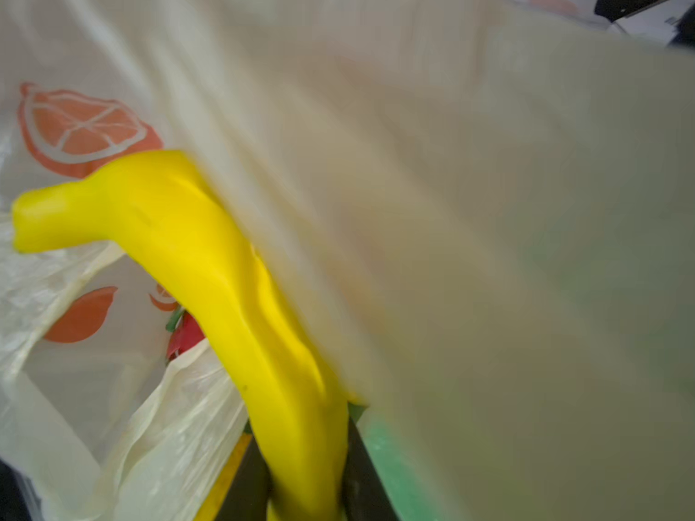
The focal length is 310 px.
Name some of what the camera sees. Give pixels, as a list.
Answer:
- banana [205, 267]

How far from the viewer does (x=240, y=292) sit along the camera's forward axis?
2.51 inches

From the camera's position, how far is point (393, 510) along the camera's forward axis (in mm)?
63

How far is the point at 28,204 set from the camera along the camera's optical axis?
0.07 metres

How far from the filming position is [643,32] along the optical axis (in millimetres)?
298

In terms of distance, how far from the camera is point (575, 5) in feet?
1.26

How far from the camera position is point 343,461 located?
0.241ft

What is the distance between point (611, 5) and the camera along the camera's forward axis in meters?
0.37

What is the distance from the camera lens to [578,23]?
1.207ft

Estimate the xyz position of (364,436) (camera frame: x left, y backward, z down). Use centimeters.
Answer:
(-0.7, -15.9, 8.3)

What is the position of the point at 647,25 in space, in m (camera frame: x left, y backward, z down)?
(-0.253, -0.298, -0.189)
